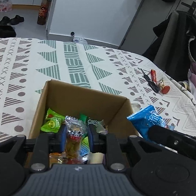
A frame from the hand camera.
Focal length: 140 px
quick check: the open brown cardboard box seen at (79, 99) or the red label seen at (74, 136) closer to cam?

The red label

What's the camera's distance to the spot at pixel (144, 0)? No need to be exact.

123 cm

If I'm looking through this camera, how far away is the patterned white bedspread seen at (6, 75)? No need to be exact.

31 cm

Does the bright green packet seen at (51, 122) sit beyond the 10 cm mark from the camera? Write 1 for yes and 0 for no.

1

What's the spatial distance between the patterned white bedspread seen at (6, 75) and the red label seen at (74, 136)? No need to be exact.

30 cm

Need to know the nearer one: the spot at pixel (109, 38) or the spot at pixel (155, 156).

The spot at pixel (155, 156)

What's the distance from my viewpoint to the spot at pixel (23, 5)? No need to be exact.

177 cm

